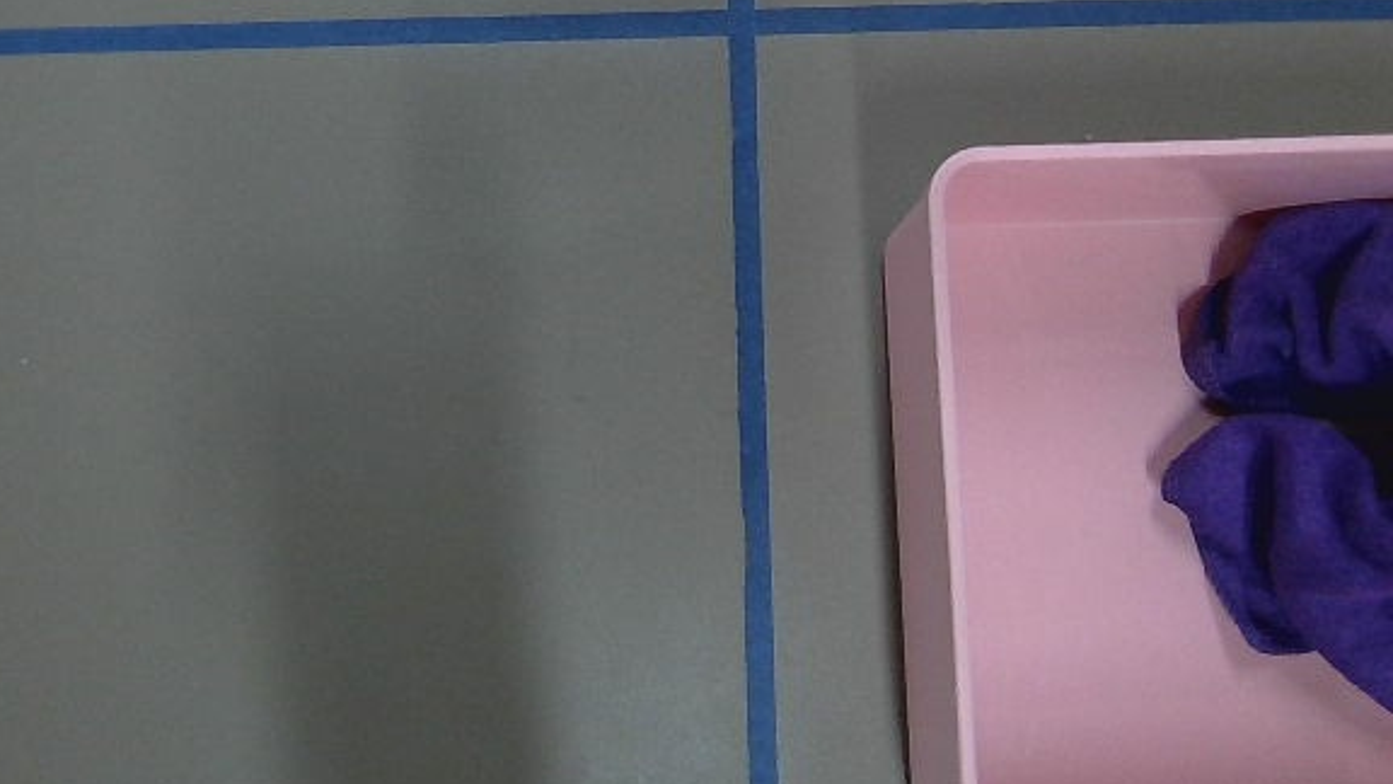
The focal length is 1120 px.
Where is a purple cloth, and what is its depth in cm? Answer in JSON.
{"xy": [1297, 477], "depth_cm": 36.3}
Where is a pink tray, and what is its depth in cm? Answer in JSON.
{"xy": [983, 502], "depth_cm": 39.9}
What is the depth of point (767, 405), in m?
0.41
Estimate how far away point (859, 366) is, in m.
0.41
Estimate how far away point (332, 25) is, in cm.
42.4
